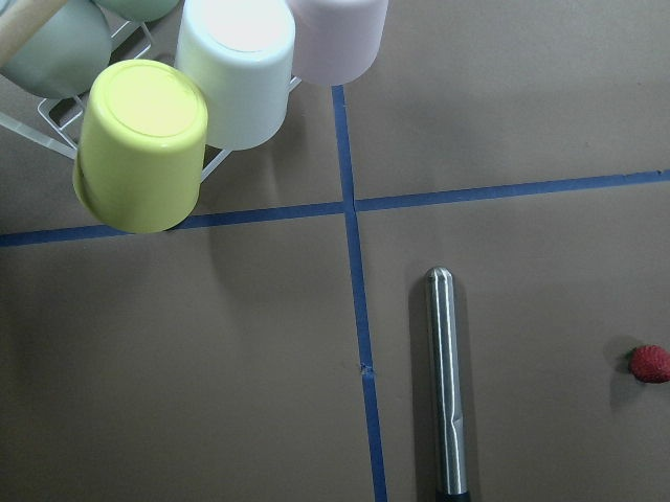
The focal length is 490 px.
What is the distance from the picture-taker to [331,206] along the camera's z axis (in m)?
0.397

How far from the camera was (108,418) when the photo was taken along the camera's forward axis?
0.382 m

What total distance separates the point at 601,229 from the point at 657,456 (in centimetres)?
19.2

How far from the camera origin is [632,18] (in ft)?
1.359

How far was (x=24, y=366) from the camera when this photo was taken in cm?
38.1

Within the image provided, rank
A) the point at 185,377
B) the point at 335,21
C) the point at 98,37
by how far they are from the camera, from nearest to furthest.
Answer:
the point at 335,21, the point at 98,37, the point at 185,377

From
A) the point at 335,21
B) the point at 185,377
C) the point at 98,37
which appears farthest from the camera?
the point at 185,377

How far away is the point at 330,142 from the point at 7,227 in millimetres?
266

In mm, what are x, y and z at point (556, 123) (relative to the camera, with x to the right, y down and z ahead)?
(185, -109, 407)

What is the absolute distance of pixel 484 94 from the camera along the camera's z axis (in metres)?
0.406

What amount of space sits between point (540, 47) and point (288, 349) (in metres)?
0.329

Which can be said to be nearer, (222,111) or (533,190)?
(222,111)

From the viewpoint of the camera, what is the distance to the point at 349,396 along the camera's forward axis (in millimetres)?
390

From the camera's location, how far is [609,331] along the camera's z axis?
0.400 m

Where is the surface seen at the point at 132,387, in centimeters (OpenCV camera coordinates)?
(-16.0, 10.5, 38.3)

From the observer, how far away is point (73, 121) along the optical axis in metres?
0.388

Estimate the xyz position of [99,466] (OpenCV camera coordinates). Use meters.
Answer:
(-0.184, 0.167, 0.380)

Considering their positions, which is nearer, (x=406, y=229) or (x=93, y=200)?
(x=93, y=200)

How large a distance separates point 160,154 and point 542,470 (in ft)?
1.219

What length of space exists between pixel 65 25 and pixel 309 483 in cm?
36.1

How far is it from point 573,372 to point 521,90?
0.780 feet

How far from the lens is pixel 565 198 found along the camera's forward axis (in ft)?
1.327

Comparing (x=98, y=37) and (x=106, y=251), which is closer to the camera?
(x=98, y=37)
